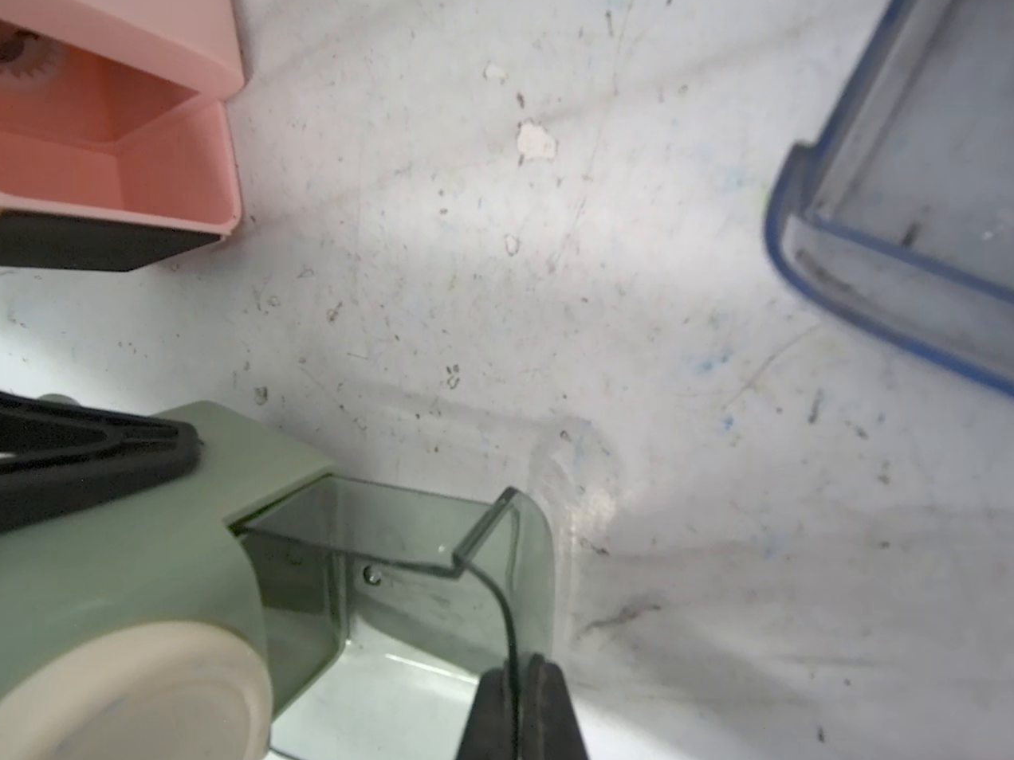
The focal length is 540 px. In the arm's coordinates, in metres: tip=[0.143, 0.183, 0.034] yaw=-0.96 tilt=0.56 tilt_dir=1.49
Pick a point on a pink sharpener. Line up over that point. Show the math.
Pink sharpener: pixel (56, 127)
Going straight down, the gripper lands at: (566, 635)
Offset right in the image ≈ -0.138 m
Offset up in the image ≈ 0.109 m
Image right, in the arm's axes = (cos(yaw), sin(yaw)) = (cos(-0.96), sin(-0.96)) = (0.574, -0.819)
Image up, in the arm's axes = (-sin(yaw), cos(yaw)) = (0.819, 0.574)
Move = offset right · image right + offset up · image up = -0.138 · (0.574, -0.819) + 0.109 · (0.819, 0.574) = (0.010, 0.176) m
Target = tip + move = (0.143, 0.183) + (0.010, 0.176) = (0.153, 0.359) m
Length of the move = √(0.010² + 0.176²) = 0.176 m
Lined up before moving (within 0.02 m)? 0.176 ≥ 0.02, so no
